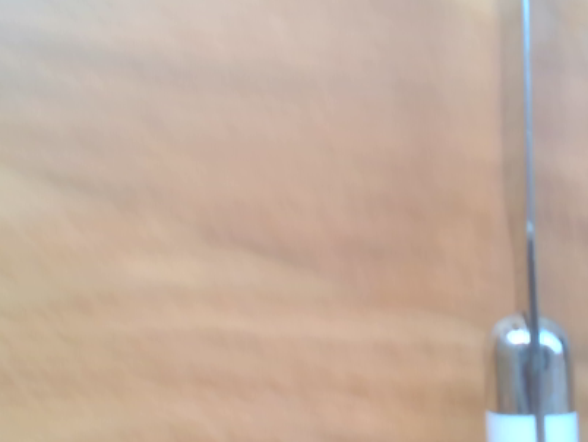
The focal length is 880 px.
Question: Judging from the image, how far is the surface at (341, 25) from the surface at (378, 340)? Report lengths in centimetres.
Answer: Approximately 7.0 cm

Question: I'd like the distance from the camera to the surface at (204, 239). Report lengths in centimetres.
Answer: Approximately 19.4 cm

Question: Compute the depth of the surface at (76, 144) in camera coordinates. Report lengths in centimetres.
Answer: Approximately 19.4 cm

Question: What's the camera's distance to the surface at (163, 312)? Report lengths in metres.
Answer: Approximately 0.193 m

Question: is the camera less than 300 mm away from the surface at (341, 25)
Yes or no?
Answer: Yes

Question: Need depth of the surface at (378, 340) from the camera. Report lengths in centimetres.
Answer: Approximately 19.4 cm

